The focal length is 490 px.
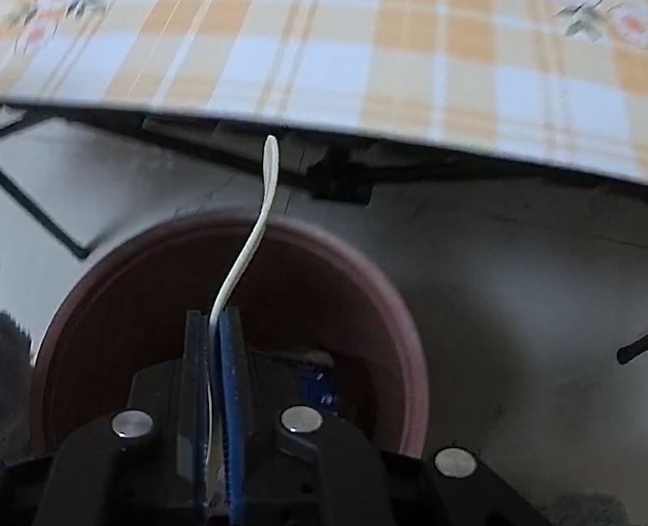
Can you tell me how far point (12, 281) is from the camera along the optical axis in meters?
0.698

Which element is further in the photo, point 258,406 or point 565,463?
point 565,463

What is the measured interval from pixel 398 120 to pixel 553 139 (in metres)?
0.058

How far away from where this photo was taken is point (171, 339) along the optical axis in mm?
439

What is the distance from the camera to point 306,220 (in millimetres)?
706

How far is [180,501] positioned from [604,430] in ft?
2.192

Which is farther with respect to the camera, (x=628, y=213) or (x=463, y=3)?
(x=628, y=213)

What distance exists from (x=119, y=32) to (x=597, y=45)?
0.713ft

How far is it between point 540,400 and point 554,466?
9.1 centimetres

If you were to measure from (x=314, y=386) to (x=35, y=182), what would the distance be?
0.685m

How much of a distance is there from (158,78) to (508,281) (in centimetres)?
57.6

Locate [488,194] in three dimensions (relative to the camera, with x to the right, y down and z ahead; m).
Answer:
(0.246, -0.093, 0.698)

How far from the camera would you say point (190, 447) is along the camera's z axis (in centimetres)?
7.7

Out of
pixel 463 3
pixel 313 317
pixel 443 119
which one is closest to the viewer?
pixel 443 119

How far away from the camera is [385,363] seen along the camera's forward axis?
1.099ft

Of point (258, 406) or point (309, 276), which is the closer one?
point (258, 406)

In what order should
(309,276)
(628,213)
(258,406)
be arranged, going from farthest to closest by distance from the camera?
(628,213), (309,276), (258,406)

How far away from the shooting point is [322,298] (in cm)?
38.3

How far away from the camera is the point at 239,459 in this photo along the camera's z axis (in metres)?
0.076

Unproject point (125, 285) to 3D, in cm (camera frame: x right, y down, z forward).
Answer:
(-14.5, 1.9, 34.5)

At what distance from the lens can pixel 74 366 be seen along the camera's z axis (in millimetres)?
327

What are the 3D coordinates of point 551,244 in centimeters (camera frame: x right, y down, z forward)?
(33.2, -1.8, 66.2)

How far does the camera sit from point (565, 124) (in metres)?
0.161
